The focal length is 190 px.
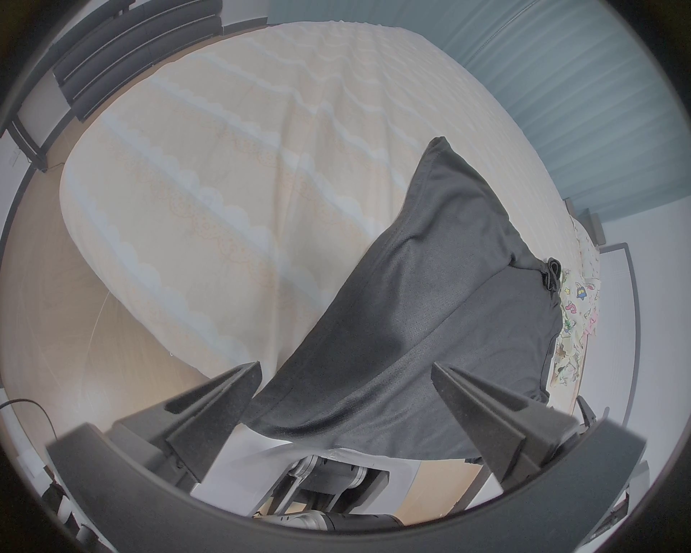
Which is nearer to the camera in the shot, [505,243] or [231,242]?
[231,242]

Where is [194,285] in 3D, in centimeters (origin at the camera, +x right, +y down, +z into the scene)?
(-10.5, 0.6, 11.0)

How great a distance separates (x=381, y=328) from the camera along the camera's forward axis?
140mm

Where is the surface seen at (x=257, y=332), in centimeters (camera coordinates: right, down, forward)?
(-6.1, 4.0, 12.1)

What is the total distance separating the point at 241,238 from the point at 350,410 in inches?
6.21

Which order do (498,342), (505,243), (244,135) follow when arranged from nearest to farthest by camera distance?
(244,135), (498,342), (505,243)

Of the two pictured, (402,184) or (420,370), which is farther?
(402,184)

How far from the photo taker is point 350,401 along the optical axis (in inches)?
5.18

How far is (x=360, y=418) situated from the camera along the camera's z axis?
0.133 meters

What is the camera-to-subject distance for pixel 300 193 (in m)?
0.139

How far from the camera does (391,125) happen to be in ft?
0.639

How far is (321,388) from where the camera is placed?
12.6 cm

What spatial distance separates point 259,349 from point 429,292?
0.479ft

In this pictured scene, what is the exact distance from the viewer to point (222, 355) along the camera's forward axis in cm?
11.3

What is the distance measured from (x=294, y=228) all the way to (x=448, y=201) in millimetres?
178

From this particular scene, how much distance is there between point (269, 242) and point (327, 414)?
14.2cm

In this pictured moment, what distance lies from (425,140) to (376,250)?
19.9 cm

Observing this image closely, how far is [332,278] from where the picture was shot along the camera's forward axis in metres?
0.143

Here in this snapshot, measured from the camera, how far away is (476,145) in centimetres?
27.5

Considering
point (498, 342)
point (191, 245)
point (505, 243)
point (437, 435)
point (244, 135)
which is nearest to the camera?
point (191, 245)

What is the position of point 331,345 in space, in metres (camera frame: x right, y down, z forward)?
(-0.009, 0.050, 0.130)

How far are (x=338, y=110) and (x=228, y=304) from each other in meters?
0.225

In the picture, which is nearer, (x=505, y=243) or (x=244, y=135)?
(x=244, y=135)
